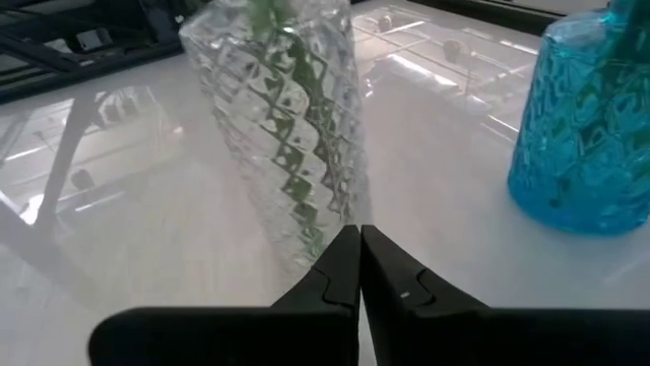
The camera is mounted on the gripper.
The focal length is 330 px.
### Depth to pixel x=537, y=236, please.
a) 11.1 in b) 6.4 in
b) 6.4 in

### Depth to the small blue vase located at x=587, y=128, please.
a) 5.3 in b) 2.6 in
a) 5.3 in

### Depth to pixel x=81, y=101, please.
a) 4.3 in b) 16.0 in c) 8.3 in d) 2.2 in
b) 16.0 in

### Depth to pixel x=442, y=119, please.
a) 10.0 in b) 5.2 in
a) 10.0 in

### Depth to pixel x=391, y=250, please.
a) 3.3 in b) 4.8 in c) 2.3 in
a) 3.3 in

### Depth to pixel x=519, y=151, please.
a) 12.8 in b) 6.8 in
b) 6.8 in

